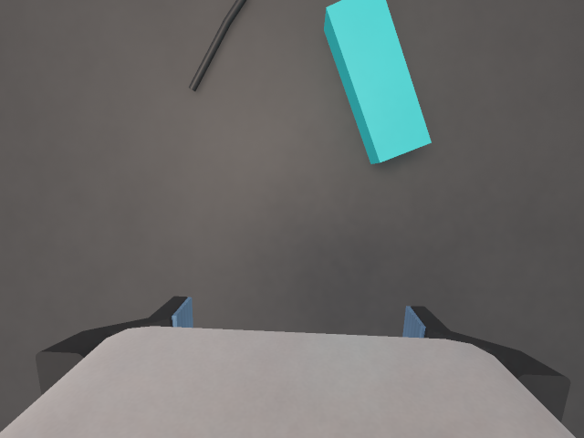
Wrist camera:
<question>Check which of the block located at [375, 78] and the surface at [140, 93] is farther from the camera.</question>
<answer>The surface at [140, 93].</answer>
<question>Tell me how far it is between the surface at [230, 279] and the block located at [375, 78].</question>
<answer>218 millimetres.</answer>
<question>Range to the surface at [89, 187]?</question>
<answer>274 millimetres.</answer>
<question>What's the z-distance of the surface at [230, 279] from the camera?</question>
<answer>281 millimetres.</answer>
